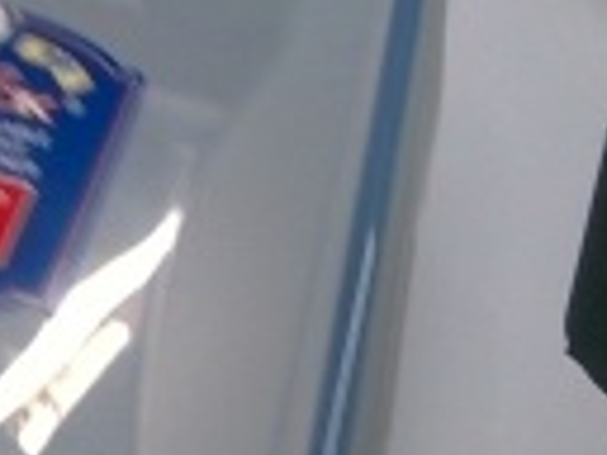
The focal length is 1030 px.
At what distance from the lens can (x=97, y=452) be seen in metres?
0.181

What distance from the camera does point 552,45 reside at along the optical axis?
0.291m

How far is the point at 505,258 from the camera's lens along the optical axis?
0.238 m

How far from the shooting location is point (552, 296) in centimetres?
23.4

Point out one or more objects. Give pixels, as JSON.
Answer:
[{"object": "box", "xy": [40, 300]}]

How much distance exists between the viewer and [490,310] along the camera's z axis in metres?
0.228

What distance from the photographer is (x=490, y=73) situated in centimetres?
27.7

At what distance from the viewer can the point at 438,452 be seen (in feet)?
0.663
